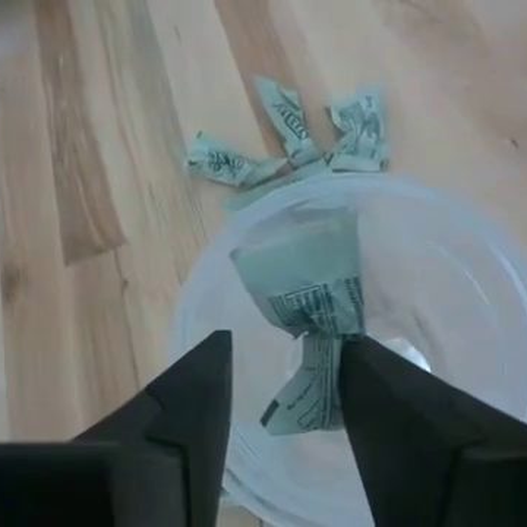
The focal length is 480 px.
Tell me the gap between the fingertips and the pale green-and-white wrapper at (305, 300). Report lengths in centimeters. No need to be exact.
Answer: 1 centimeter
